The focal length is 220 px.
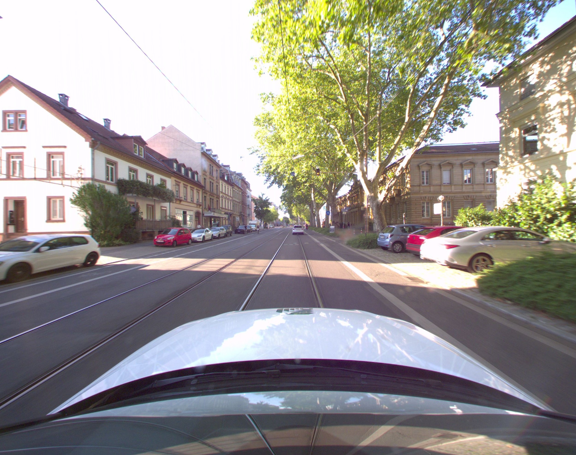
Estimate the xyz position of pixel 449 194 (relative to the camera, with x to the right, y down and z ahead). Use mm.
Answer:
(21328, -4322, 29077)

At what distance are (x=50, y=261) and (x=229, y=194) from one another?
5062cm

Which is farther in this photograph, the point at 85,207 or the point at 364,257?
the point at 85,207

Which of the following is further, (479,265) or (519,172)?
(519,172)

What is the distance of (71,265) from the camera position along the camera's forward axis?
9.44 m

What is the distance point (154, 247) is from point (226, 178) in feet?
137

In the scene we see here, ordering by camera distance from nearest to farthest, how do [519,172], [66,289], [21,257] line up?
[66,289] → [21,257] → [519,172]

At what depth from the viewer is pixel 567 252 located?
4611mm

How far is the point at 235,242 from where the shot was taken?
20768mm

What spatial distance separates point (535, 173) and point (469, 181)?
23.1 m

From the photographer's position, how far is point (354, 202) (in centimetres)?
5651

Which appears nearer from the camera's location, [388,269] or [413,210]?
[388,269]

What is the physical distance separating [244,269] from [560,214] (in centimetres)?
1532

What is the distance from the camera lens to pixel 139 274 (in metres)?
7.31

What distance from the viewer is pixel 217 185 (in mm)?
49107

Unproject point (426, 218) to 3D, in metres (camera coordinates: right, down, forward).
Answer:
(18.45, -1.22, 29.48)

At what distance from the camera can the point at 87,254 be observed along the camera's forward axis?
9.99m

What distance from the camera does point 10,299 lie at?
5.34 meters

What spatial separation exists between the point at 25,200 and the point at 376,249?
87.3ft

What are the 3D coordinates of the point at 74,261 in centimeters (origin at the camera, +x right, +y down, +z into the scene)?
(-881, 137, 942)

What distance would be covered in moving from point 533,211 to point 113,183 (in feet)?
97.2

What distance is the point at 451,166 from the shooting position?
2894cm

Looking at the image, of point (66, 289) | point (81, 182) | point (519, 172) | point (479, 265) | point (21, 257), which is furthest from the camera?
point (81, 182)
